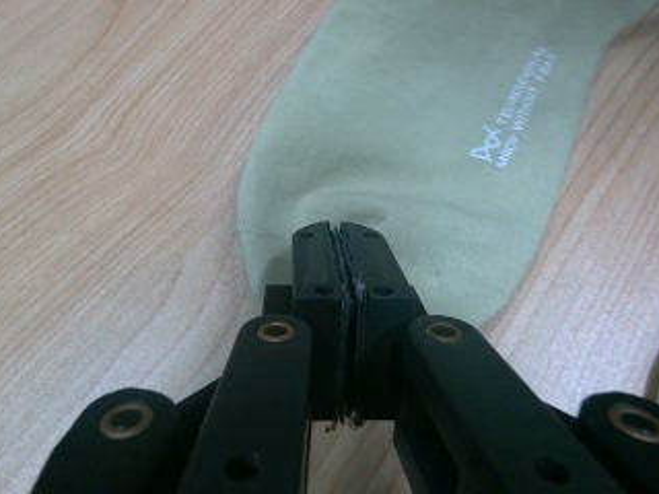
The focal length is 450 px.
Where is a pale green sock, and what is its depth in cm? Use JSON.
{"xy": [414, 140], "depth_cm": 11.3}
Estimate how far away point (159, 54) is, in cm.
15.1
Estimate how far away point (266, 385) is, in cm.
6.0
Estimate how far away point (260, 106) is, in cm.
13.8
